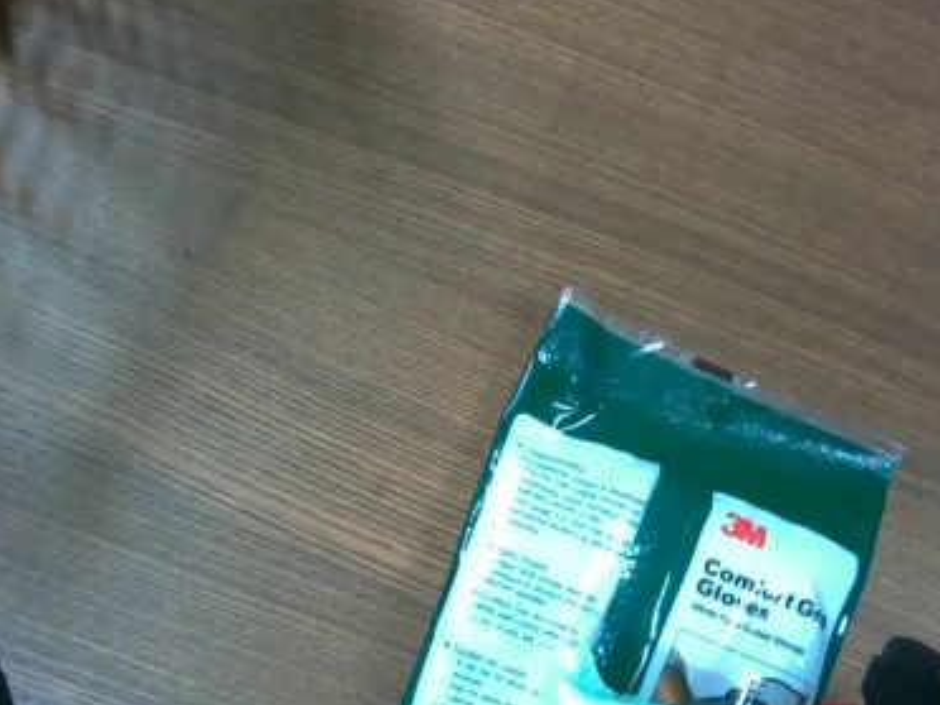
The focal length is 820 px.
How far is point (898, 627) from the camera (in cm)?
28.6
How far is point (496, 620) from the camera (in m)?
0.257
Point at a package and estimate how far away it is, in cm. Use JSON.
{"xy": [670, 536], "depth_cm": 26.9}
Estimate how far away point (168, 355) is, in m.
0.280
